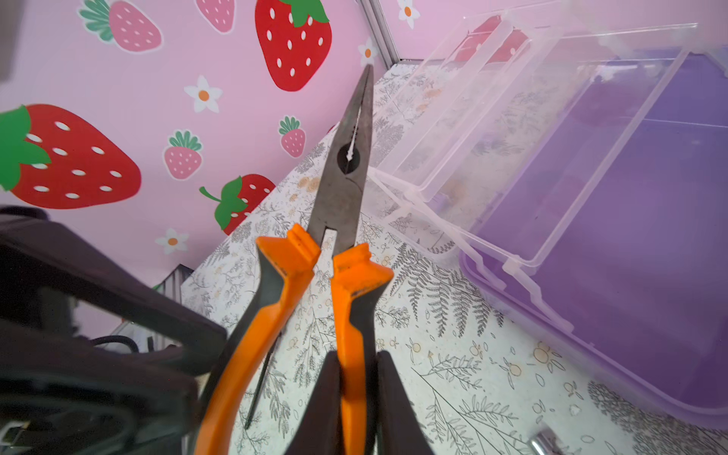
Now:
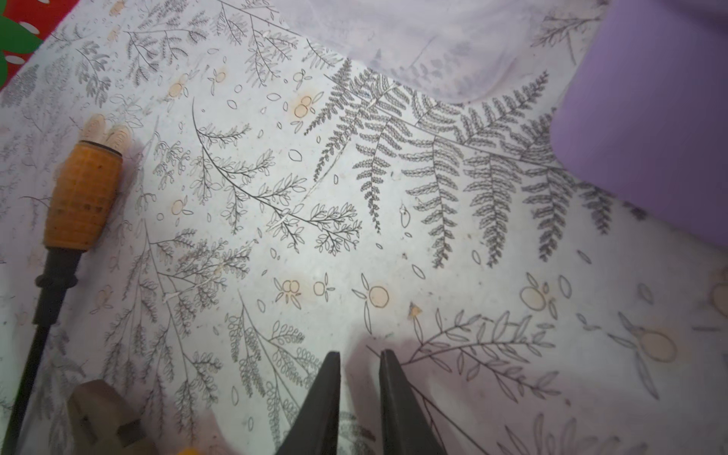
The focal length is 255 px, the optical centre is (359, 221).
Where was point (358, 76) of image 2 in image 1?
[409, 250]
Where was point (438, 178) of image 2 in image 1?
[441, 299]
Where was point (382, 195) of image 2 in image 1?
[418, 304]
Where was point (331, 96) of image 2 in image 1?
[397, 257]
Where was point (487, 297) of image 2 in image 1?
[458, 349]
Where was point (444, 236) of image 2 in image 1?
[442, 323]
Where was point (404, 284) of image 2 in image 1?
[426, 343]
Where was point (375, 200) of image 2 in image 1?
[415, 306]
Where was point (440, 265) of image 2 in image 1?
[440, 336]
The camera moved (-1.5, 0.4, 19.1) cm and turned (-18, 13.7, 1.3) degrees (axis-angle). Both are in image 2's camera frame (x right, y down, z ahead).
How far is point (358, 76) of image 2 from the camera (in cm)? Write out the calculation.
Match in image 1: (409, 250)
Lens distortion: small, but non-square pixels can throw off triangulation
Depth by eye ~ 14.1 cm
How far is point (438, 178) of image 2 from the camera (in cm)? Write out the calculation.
Match in image 1: (441, 299)
Lens distortion: small
Corrected for the turn = (441, 299) rotated by (18, -13.7, -1.3) degrees = (376, 214)
Shift in x = 376 - 438 = -62 px
Pixels from centre = 376 - 359 = 17 px
Depth = (focal length * move right - pixels from centre * move ahead) / shift = (255 * (-1.5) - 17 * 19.1) / (-62) = (-382.5 - 324.7) / (-62) = -707.2 / (-62) = 11.4 cm
